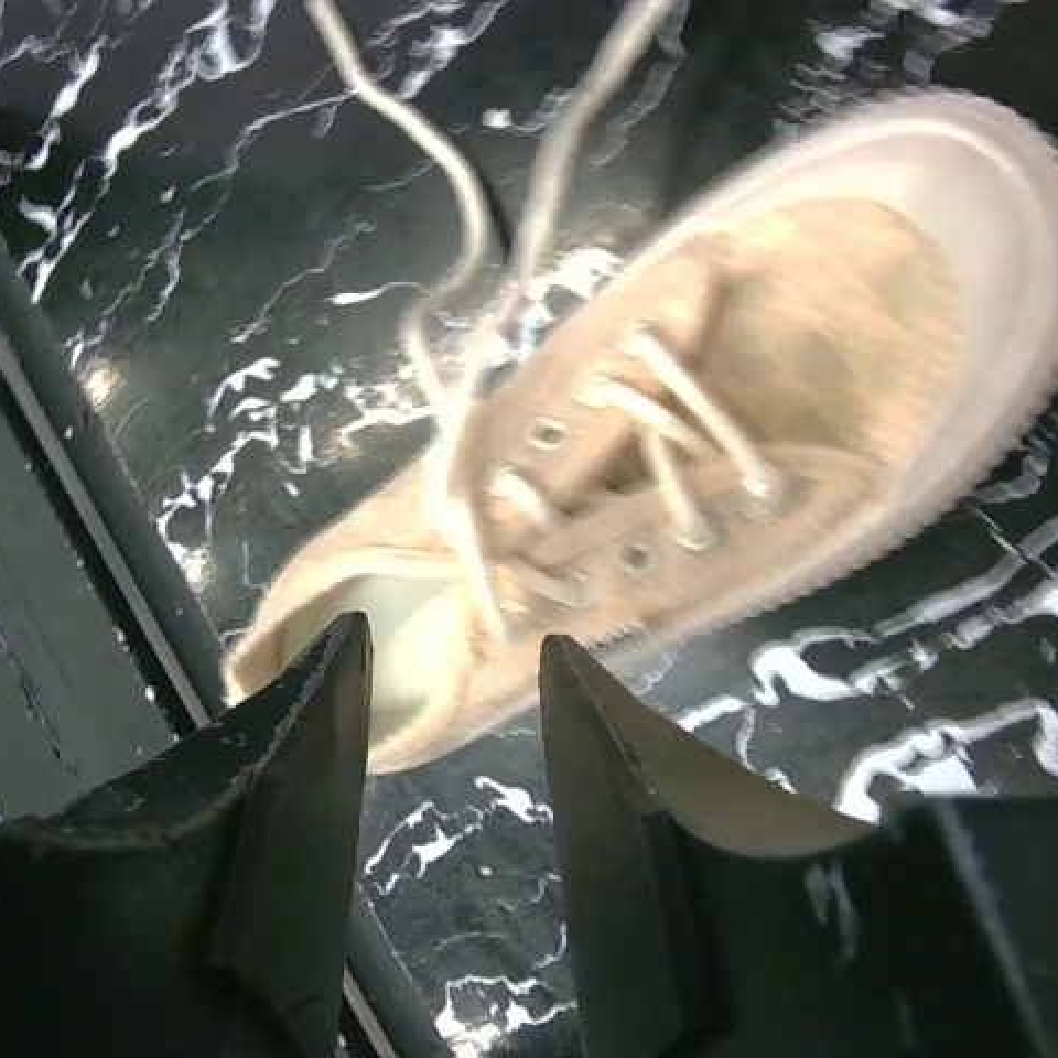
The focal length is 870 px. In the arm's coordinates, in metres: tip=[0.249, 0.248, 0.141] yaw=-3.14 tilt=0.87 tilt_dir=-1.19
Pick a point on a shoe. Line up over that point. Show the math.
Shoe: pixel (847, 329)
Going straight down, the gripper lands at: (548, 601)
Gap right in the image ~ 0.063 m
Gap up in the image ~ 0.062 m
Image right, in the arm's axes = (cos(yaw), sin(yaw)) = (cos(-3.14), sin(-3.14)) = (-1.000, -0.002)
Image up, in the arm's axes = (-sin(yaw), cos(yaw)) = (0.002, -1.000)
Move = gap right * image right + gap up * image up = 0.063 * (-1.000, -0.002) + 0.062 * (0.002, -1.000) = (-0.063, -0.062) m
Goal = tip + move = (0.249, 0.248) + (-0.063, -0.062) = (0.186, 0.186) m
Distance to move = sqrt((-0.063)**2 + (-0.062)**2) = 0.088 m
Lined up before moving (within 0.02 m)? 0.088 >= 0.02, so no
